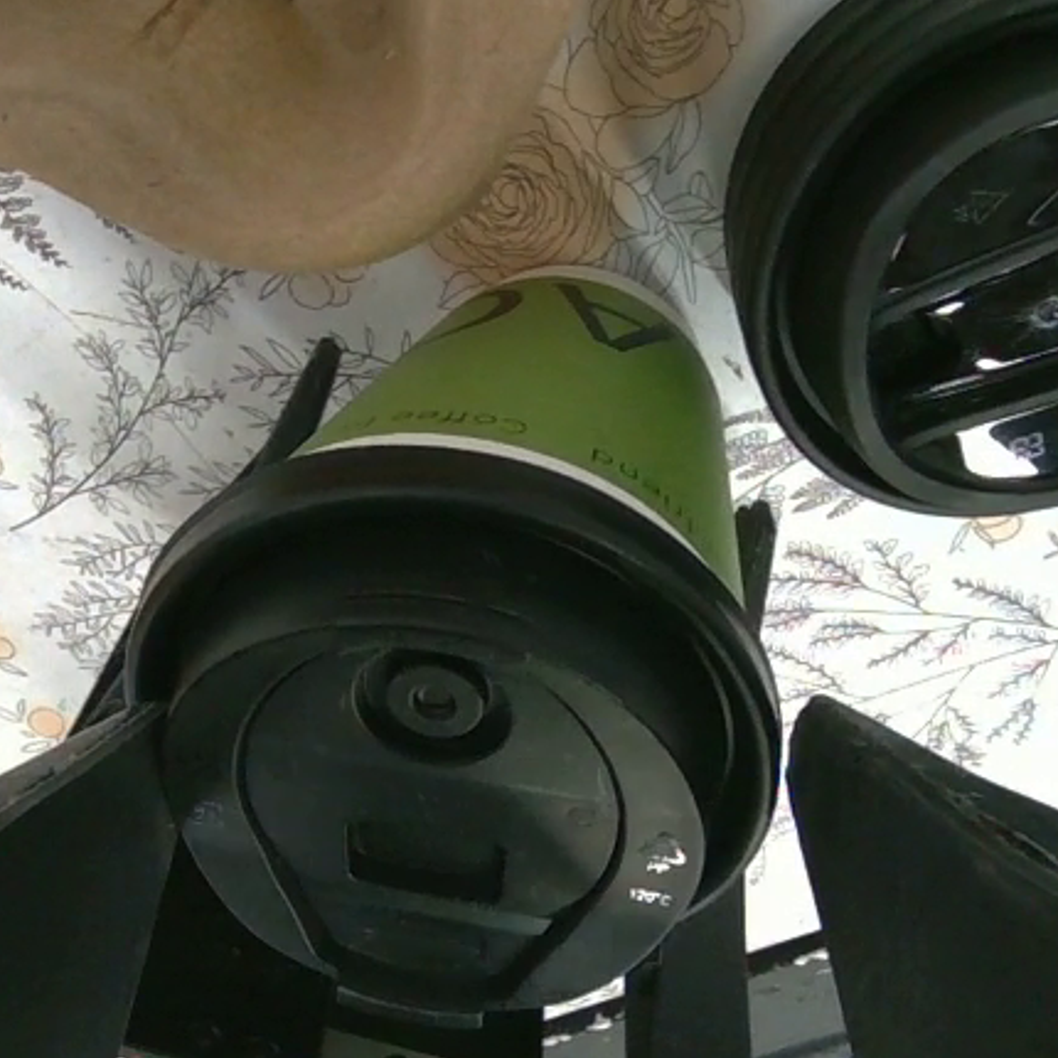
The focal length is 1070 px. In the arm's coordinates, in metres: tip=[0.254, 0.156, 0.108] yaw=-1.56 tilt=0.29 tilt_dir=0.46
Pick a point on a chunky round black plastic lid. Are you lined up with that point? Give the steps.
Chunky round black plastic lid: pixel (1042, 193)
Going straight down, the gripper lands at: (484, 723)
Offset right in the image ≈ 0.074 m
Offset up in the image ≈ 0.059 m
Image right, in the arm's axes = (cos(yaw), sin(yaw)) = (cos(-1.56), sin(-1.56)) = (0.011, -1.000)
Image up, in the arm's axes = (-sin(yaw), cos(yaw)) = (1.000, 0.011)
Move = offset right × image right + offset up × image up = 0.074 × (0.011, -1.000) + 0.059 × (1.000, 0.011) = (0.060, -0.073) m
New position = tip + move = (0.254, 0.156) + (0.060, -0.073) = (0.314, 0.083) m
Distance to move = √(0.060² + (-0.073)²) = 0.094 m
Lined up (within 0.02 m)? 0.094 ≥ 0.02, so no
